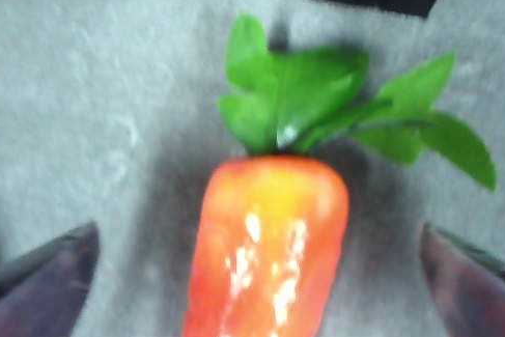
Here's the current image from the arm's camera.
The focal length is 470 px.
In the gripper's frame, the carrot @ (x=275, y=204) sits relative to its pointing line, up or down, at 1.7 cm up.
